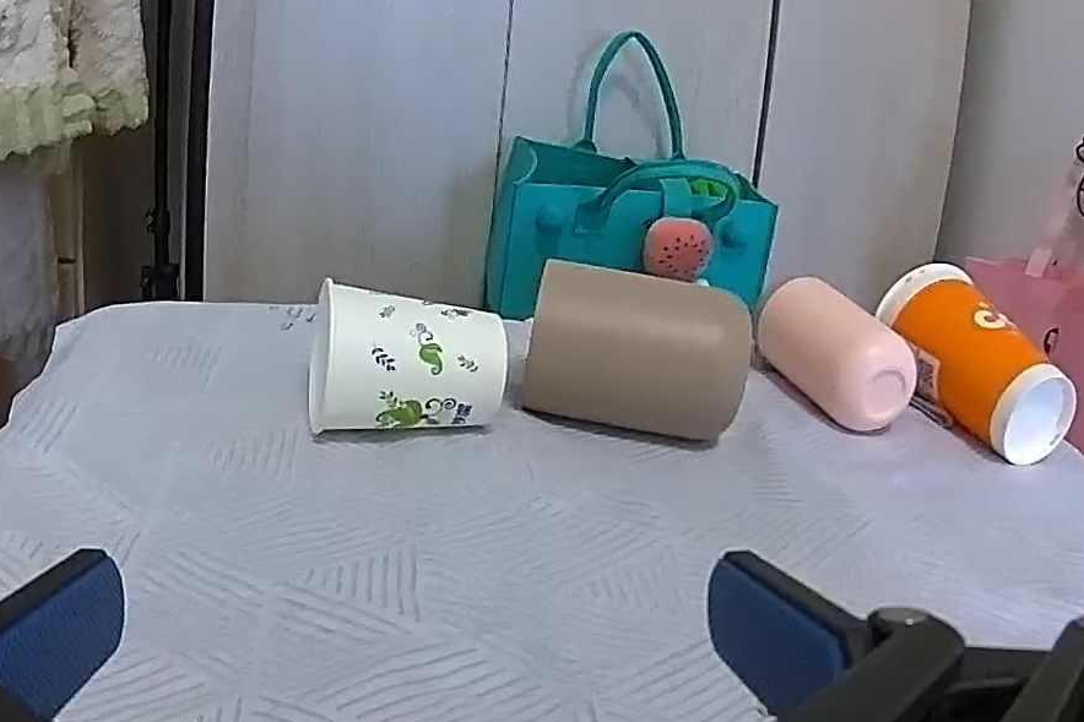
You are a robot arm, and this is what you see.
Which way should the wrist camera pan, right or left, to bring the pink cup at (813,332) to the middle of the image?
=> right
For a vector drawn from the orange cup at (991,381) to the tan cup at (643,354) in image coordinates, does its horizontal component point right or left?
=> left
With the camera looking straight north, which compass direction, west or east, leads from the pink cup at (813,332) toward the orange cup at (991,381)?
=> east
